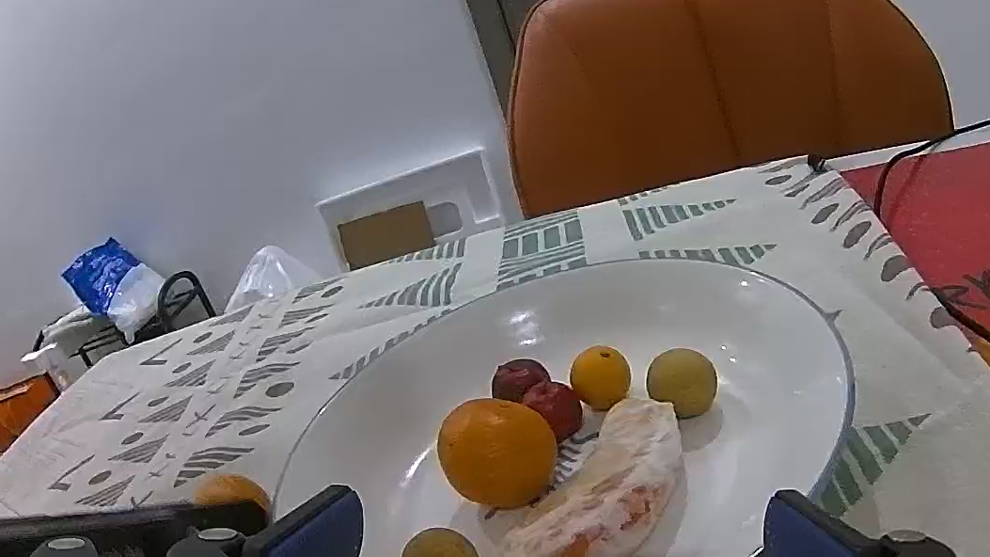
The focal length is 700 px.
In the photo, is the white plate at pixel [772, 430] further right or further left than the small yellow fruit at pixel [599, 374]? right
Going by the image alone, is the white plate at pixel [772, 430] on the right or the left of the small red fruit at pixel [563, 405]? right
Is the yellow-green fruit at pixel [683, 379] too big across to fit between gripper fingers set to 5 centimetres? no
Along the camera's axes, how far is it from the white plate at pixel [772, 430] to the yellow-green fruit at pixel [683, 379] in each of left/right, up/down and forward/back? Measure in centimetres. left: 2.6, up: 1.5, forward: 3.1
